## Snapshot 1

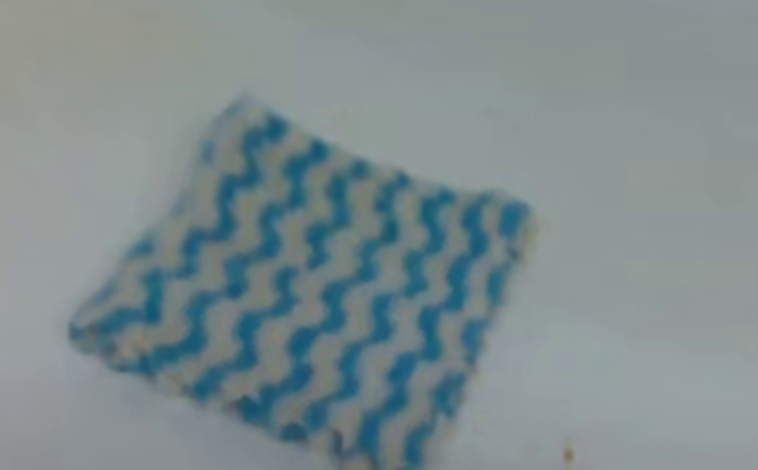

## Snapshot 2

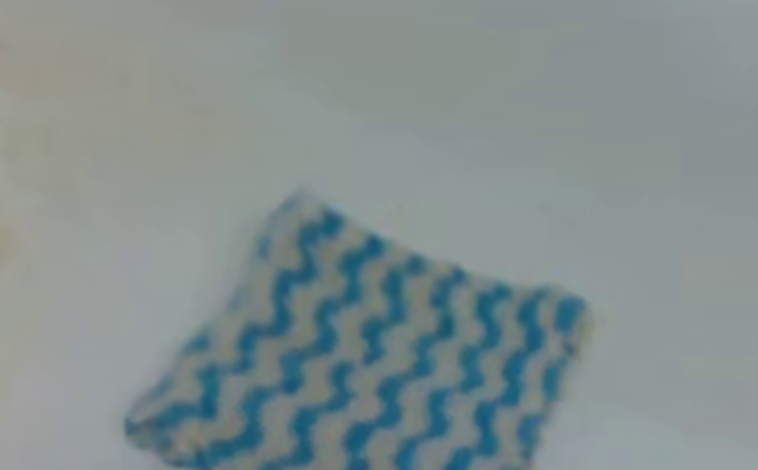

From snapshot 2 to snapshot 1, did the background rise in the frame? Yes.
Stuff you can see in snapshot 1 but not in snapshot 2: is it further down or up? Down.
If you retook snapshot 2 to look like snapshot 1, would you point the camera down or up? Down.
